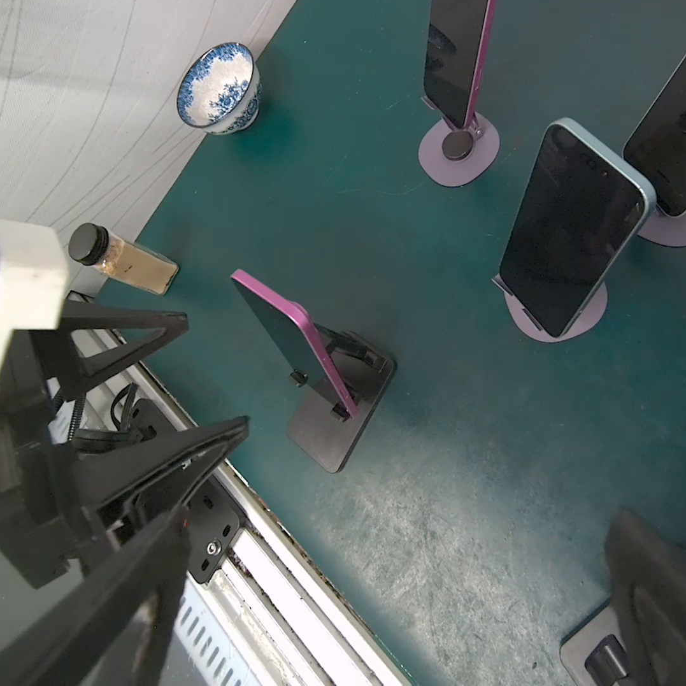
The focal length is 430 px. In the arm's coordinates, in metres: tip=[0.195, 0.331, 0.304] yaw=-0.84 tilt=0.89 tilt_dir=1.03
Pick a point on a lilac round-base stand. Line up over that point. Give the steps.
Lilac round-base stand: at (683, 230)
Where the gripper would land: (517, 493)
Offset right in the image ≈ 0.156 m
Offset up in the image ≈ 0.193 m
Image right, in the arm's axes = (cos(yaw), sin(yaw)) = (cos(-0.84), sin(-0.84)) = (0.667, -0.745)
Image up, in the arm's axes = (-sin(yaw), cos(yaw)) = (0.745, 0.667)
Move = offset right · image right + offset up · image up = 0.156 · (0.667, -0.745) + 0.193 · (0.745, 0.667) = (0.248, 0.013) m
Target = tip + move = (0.195, 0.331) + (0.248, 0.013) = (0.443, 0.344) m
Distance to move = √(0.248² + 0.013²) = 0.248 m
Lined up to begin with (within 0.02 m)? 0.248 ≥ 0.02, so no
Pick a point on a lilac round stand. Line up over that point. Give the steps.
Lilac round stand: at (450, 172)
Where the gripper would land: (517, 493)
Offset right in the image ≈ -0.040 m
Offset up in the image ≈ 0.295 m
Image right, in the arm's axes = (cos(yaw), sin(yaw)) = (cos(-0.84), sin(-0.84)) = (0.667, -0.745)
Image up, in the arm's axes = (-sin(yaw), cos(yaw)) = (0.745, 0.667)
Move = offset right · image right + offset up · image up = -0.040 · (0.667, -0.745) + 0.295 · (0.745, 0.667) = (0.193, 0.227) m
Target = tip + move = (0.195, 0.331) + (0.193, 0.227) = (0.388, 0.558) m
Distance to move = √(0.193² + 0.227²) = 0.298 m
Lined up to begin with (within 0.02 m)? 0.298 ≥ 0.02, so no
